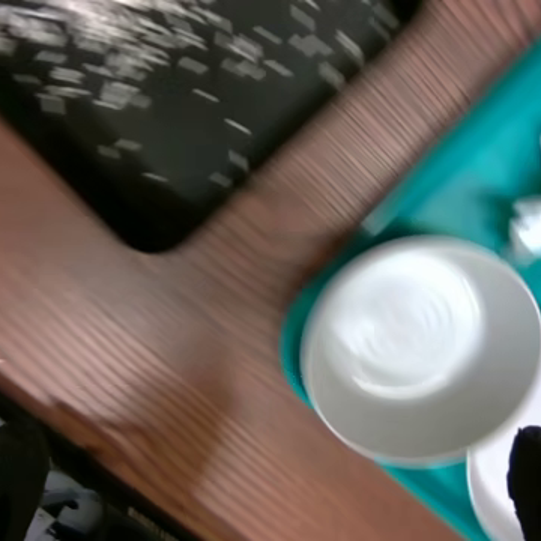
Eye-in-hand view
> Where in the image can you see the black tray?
(x=160, y=136)
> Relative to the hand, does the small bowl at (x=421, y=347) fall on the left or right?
Right.
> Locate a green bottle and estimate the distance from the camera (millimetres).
I don't see any green bottle in this image.
